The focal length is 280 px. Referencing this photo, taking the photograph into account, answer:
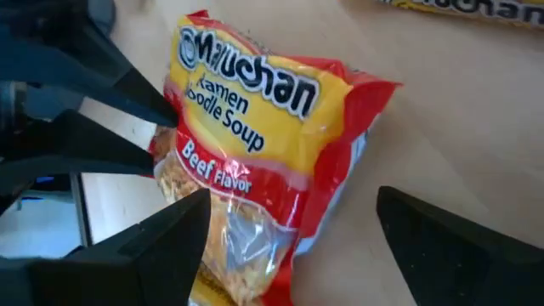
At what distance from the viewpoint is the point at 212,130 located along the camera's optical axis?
0.126m

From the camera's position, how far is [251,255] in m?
0.110

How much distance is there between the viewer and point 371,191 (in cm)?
11.0

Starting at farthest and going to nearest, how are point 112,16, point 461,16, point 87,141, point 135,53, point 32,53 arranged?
point 112,16 → point 135,53 → point 87,141 → point 32,53 → point 461,16

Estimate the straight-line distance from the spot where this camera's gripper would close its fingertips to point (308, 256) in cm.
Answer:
3.4

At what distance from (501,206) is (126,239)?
106 millimetres

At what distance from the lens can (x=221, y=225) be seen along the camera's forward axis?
11.8 cm

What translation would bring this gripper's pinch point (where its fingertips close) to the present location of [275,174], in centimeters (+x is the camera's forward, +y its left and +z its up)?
(-0.6, 0.9, 1.0)

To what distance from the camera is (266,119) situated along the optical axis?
106 millimetres

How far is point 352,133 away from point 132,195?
218 mm

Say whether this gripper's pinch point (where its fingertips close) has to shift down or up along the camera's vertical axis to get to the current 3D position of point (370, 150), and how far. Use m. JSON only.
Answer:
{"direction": "up", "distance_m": 0.019}

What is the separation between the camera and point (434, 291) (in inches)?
2.94

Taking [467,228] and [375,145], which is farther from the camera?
[375,145]

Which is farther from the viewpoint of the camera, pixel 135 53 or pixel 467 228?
pixel 135 53

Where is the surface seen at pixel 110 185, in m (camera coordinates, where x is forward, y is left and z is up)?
(0.278, 0.161, -0.034)

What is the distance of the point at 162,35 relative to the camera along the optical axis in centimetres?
22.4

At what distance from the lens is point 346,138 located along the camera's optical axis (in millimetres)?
95

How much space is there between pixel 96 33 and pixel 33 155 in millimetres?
74

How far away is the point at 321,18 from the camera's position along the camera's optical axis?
0.421 feet

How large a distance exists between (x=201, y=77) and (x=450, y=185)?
0.112 m

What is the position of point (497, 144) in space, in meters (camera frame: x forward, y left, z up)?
(0.085, -0.070, 0.003)

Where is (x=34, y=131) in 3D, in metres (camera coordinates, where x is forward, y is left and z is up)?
(0.154, 0.133, 0.012)

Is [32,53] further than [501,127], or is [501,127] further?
[32,53]

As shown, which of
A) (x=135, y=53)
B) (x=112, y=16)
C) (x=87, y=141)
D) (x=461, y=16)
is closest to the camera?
(x=461, y=16)

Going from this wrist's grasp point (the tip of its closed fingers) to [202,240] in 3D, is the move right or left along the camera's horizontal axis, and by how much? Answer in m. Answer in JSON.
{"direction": "left", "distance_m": 0.031}

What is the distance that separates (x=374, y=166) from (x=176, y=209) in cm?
7.5
